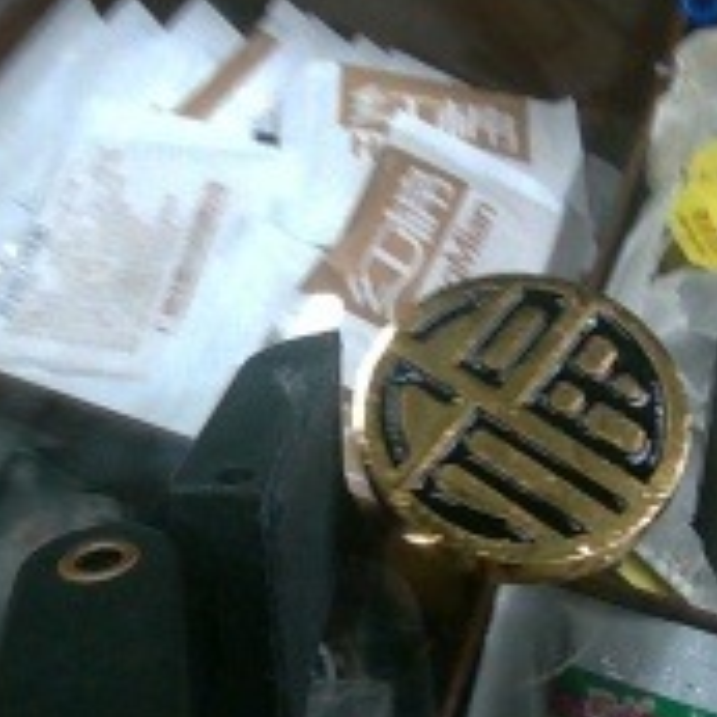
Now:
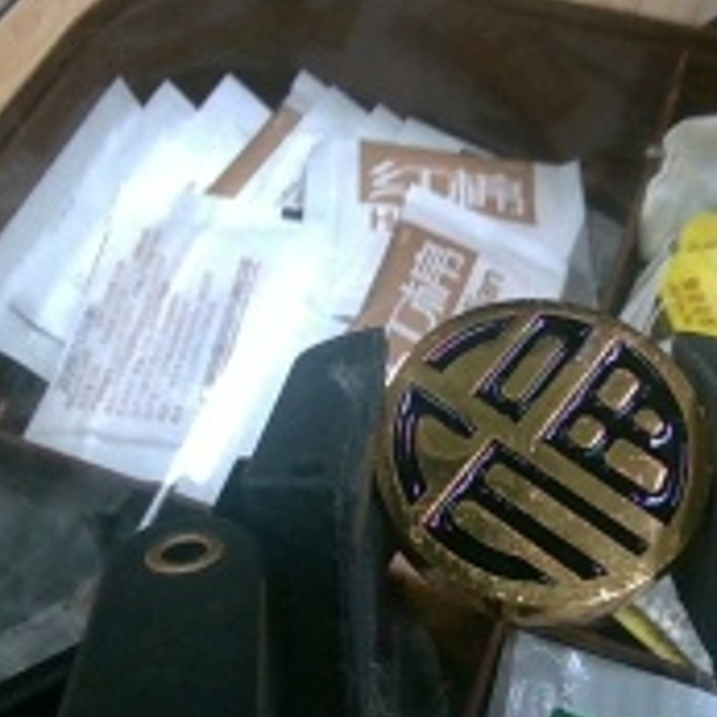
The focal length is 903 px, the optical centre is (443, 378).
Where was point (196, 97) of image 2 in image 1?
[162, 16]
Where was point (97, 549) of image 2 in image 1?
[36, 486]
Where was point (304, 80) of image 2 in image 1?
[280, 6]
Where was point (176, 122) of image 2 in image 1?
[139, 40]
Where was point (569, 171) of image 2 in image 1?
[566, 111]
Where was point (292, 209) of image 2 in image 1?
[265, 133]
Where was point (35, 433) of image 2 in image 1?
out of view
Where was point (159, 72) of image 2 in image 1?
out of view
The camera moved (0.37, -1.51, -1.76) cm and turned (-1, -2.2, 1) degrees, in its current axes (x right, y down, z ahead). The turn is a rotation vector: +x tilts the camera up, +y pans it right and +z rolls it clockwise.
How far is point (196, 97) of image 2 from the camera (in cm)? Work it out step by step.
In image 1: (162, 16)
Lens distortion: small
With the camera's turn undone = (162, 16) rotated by (1, 2.2, -1) degrees = (191, 6)
Parallax in y = 6 - 97 = -91 px
Pixels from centre = 6 - 378 = -372 px
Depth = (focal length · move down - pixels from centre · move ahead) / parallax = (903 · (-1.51) - (-372) · (-1.76)) / (-91) = (-1363.53 - 654.72) / (-91) = -2018.25 / (-91) = 22.2 cm
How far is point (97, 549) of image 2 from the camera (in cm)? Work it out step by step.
In image 1: (36, 486)
Lens distortion: small
With the camera's turn undone = (36, 486) rotated by (1, 2.2, -1) degrees = (80, 475)
Parallax in y = 475 - 549 = -74 px
Pixels from centre = 475 - 378 = 97 px
Depth = (focal length · move down - pixels from centre · move ahead) / parallax = (903 · (-1.51) - 97 · (-1.76)) / (-74) = (-1363.53 - (-170.72)) / (-74) = -1192.81 / (-74) = 16.1 cm
